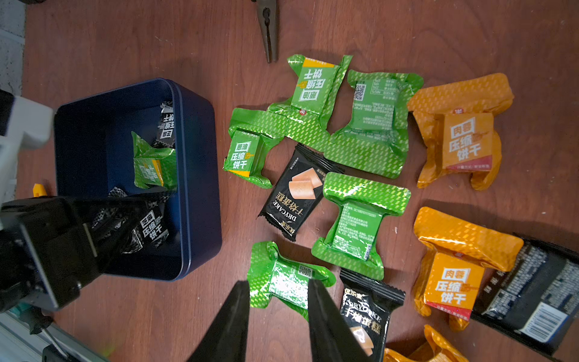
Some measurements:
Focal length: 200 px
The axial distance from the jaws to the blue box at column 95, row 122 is 8.7 inches.
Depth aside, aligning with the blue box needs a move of 10.4 inches left and 1.1 inches up.
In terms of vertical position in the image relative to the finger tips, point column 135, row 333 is further down.
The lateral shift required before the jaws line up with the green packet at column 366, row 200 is 2.9 inches right.
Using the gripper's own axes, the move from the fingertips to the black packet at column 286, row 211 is 0.1 inches right, 1.1 inches down and 4.0 inches forward.
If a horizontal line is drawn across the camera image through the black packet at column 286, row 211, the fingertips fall below it.
